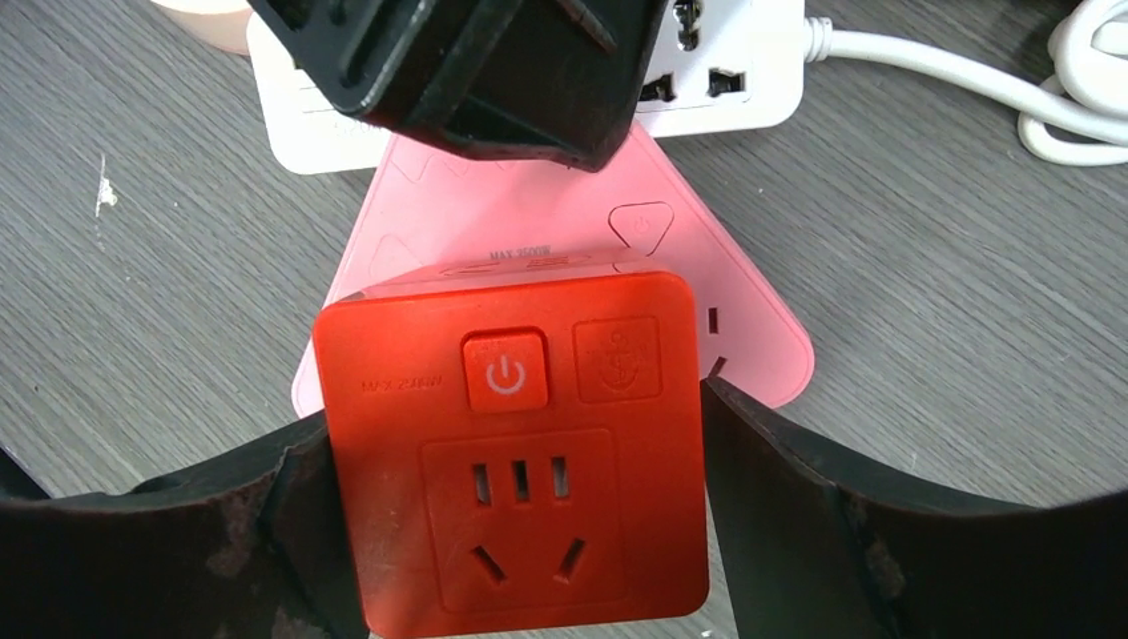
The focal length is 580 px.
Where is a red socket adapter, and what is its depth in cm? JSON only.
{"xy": [507, 366], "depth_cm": 9.2}
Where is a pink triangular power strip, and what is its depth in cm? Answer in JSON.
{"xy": [452, 209], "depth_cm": 14.9}
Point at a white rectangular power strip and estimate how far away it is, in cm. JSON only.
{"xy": [722, 85], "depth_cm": 16.2}
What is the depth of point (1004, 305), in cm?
18.1
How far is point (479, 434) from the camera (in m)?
0.10
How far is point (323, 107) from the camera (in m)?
0.17
